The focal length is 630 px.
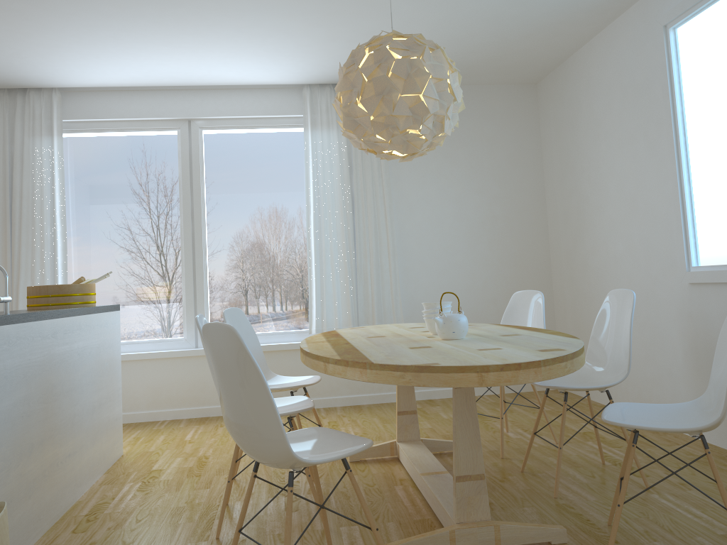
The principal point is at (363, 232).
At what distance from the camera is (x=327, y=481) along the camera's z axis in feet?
10.5

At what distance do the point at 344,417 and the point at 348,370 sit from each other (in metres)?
2.68

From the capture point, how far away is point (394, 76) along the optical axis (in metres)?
2.82

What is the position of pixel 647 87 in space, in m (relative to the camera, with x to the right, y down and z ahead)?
(1.79, -0.92, 3.97)

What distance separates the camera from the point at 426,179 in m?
5.45

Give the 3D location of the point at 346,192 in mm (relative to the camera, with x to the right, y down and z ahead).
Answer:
(-140, -337, 5260)

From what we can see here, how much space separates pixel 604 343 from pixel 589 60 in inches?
95.4

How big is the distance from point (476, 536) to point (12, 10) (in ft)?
12.2

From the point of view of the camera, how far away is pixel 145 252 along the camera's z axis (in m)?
5.20

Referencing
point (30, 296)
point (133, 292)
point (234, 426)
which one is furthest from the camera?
point (133, 292)

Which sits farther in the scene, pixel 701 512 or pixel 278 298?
pixel 278 298

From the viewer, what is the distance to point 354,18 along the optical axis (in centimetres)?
406

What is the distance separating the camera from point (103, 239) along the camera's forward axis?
5176 millimetres

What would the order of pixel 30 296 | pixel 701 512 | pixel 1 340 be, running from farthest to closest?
1. pixel 30 296
2. pixel 701 512
3. pixel 1 340

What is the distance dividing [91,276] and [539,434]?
3.65 metres

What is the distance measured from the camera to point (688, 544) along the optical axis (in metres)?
2.25

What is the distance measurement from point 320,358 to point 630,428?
1135 millimetres

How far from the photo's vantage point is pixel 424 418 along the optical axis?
4565 mm

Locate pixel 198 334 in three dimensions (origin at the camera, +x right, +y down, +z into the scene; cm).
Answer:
(-136, 84, 517)

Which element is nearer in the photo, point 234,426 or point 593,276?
point 234,426

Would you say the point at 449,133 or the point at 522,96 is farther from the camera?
the point at 522,96

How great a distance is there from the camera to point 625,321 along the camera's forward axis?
3.03 meters

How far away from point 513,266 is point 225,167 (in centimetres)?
263
